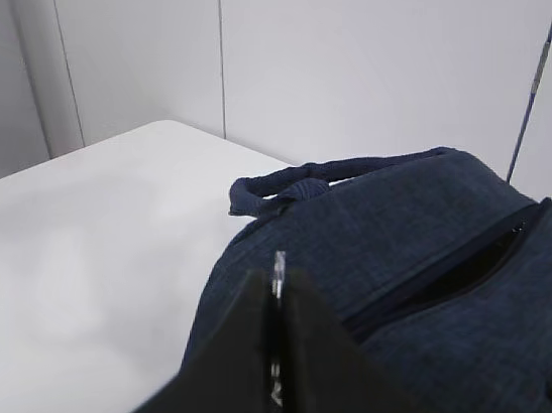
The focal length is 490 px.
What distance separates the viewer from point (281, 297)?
10.3cm

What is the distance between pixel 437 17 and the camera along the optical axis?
498 mm

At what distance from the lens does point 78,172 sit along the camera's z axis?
2.126ft

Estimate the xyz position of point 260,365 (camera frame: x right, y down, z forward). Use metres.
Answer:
(-0.002, 0.025, 0.079)

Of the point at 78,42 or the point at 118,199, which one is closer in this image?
the point at 118,199

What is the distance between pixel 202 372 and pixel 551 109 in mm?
486

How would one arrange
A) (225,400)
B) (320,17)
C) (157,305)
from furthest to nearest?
(320,17), (157,305), (225,400)

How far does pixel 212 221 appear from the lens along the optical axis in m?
0.552

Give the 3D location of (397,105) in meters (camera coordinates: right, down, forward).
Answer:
(0.139, -0.117, 0.567)

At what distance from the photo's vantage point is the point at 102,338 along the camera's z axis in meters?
0.407

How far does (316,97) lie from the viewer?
0.638m

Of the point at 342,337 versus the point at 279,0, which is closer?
the point at 342,337

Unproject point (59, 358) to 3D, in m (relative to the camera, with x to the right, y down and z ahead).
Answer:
(-0.169, 0.118, 0.392)

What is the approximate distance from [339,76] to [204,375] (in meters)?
0.565

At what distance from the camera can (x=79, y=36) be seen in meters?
0.953

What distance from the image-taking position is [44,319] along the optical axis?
427 mm

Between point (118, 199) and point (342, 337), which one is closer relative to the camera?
point (342, 337)

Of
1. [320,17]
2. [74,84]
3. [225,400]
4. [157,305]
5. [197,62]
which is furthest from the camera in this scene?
[74,84]

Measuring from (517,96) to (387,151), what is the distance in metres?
0.161

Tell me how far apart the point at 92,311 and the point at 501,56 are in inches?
17.48

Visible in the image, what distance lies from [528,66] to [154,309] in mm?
407

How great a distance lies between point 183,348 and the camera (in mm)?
397

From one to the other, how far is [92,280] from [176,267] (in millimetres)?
77
